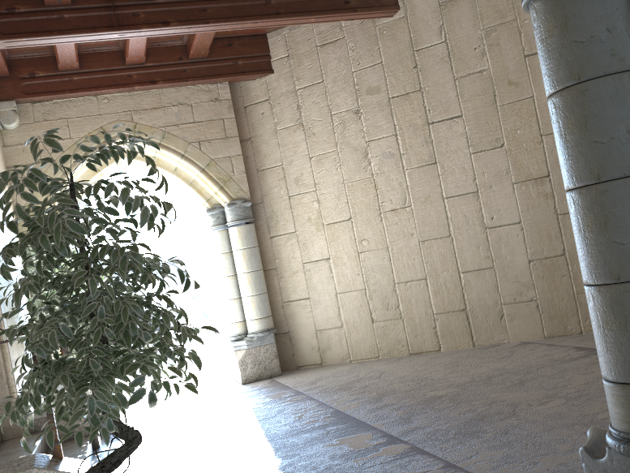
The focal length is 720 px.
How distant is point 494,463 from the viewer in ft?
10.1

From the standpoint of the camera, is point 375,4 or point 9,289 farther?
point 375,4

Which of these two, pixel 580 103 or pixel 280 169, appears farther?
pixel 280 169

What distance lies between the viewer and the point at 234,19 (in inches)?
219

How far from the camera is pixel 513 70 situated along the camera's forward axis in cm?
606

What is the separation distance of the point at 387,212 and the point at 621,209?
509 cm

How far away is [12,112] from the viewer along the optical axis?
254 inches

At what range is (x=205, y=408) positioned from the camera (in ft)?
19.7

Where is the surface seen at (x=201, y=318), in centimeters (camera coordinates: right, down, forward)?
(-137, 99, 874)

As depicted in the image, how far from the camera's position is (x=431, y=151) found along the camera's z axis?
6.44 meters

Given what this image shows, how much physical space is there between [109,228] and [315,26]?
4.81m

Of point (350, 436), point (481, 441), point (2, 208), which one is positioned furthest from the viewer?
point (350, 436)

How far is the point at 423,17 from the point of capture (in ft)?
21.0

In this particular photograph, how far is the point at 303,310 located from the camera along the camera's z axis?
7.16 metres

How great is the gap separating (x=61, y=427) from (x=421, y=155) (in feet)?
15.5

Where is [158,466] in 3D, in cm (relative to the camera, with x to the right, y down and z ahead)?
(-93, 137, 427)

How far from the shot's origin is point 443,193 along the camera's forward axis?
21.0ft

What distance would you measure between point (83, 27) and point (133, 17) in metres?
0.36

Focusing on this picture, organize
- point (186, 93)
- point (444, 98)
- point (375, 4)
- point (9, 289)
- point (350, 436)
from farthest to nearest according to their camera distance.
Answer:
point (186, 93) > point (444, 98) > point (375, 4) > point (9, 289) > point (350, 436)

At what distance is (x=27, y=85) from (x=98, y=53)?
69cm

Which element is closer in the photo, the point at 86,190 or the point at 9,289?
the point at 86,190

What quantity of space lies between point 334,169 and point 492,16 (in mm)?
1977

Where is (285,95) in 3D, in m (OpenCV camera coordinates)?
(-0.28, -1.39, 7.12)
